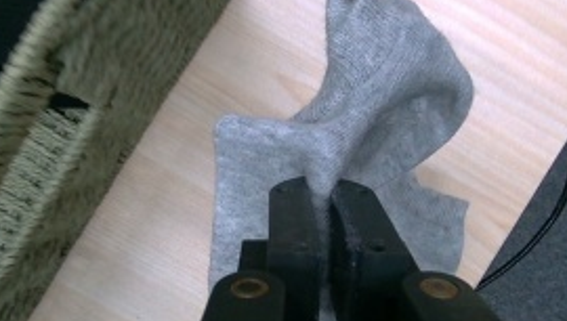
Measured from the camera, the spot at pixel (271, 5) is 0.233 m away.
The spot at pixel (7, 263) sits 0.164 m from the camera.
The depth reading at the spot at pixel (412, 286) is 0.071 m.
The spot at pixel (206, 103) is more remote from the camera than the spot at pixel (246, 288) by 0.163 m.
